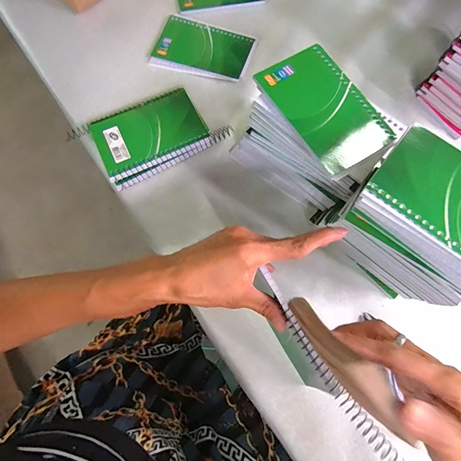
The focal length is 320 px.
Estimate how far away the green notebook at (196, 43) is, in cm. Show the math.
Edges: (157, 38), (247, 64)
True size ≈ 13.1 cm
Size in pixels = √((247 − 157)² + (64 − 38)²) = 94 px
Depth = focal length × true size / size in pixels = 320 × 13.1 / 94 = 44.6 cm
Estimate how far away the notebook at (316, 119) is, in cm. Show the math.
Edges: (286, 58), (369, 158)
True size ≈ 12.6 cm
Size in pixels = √((369 − 286)² + (158 − 58)²) = 130 px
Depth = focal length × true size / size in pixels = 320 × 12.6 / 130 = 31.0 cm
